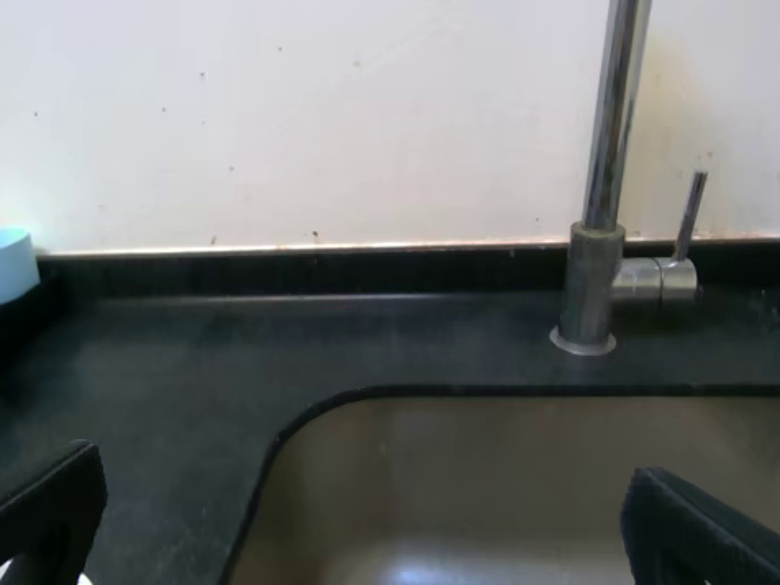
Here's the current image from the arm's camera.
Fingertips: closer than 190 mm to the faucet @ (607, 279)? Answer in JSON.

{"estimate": false}

